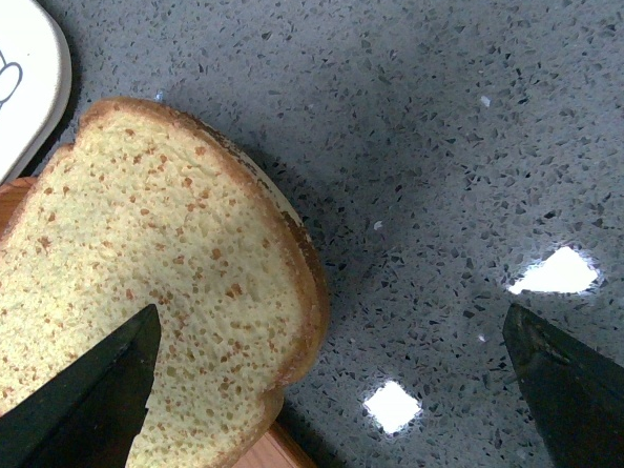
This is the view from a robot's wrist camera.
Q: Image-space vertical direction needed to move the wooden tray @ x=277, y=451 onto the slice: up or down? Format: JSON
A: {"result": "up"}
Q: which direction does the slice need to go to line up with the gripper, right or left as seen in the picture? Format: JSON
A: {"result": "right"}
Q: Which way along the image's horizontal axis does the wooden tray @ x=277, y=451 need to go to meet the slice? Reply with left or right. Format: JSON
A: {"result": "left"}
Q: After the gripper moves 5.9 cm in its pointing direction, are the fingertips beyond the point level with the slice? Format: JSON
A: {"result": true}
